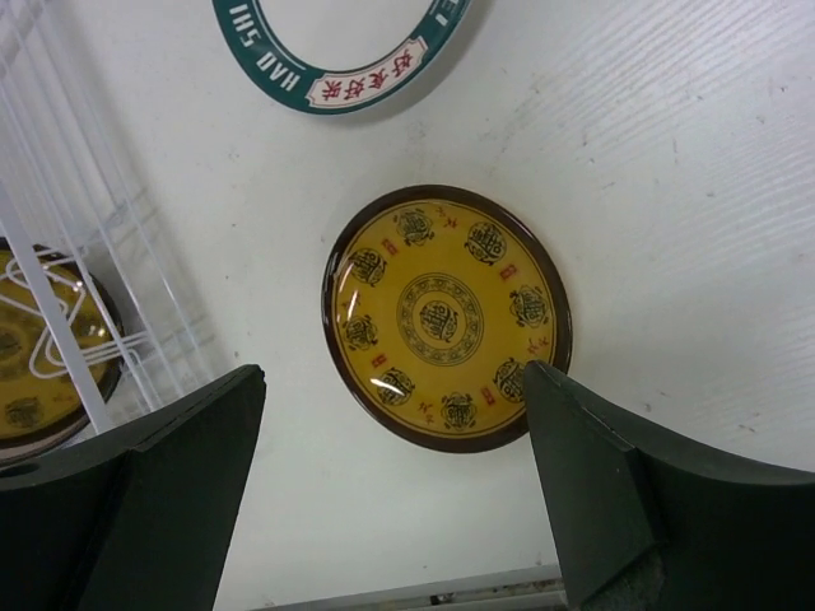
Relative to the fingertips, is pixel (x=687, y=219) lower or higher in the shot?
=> In the shot, pixel (x=687, y=219) appears higher than the fingertips.
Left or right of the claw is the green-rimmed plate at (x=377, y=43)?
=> Confirmed: left.
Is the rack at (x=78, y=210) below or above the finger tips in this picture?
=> The rack at (x=78, y=210) appears above the finger tips in the picture.
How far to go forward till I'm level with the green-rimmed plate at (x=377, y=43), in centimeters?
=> 20.5 centimeters forward.
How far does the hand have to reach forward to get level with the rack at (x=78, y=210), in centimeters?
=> Approx. 27.4 centimeters.
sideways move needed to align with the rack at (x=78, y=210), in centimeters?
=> Best guess: 29.0 centimeters left.
